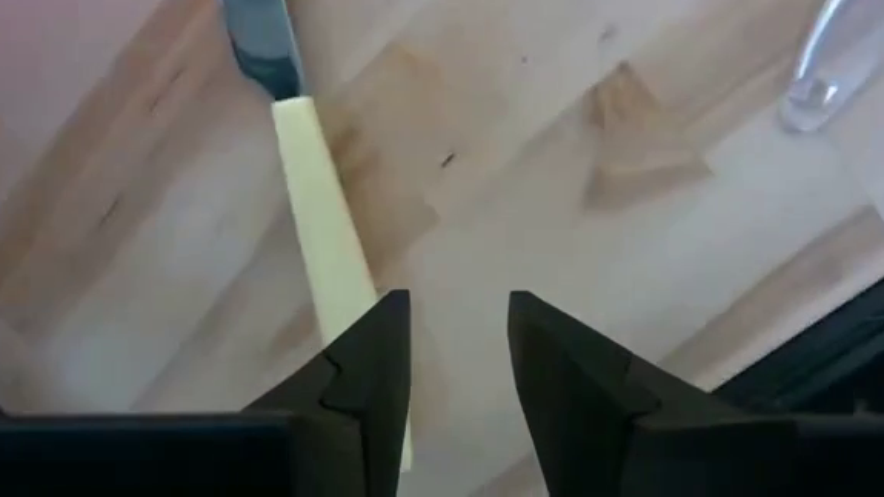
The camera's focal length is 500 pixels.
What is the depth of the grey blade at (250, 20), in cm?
12.9
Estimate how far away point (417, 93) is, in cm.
13.0
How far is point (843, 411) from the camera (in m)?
0.153
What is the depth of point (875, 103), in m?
0.125
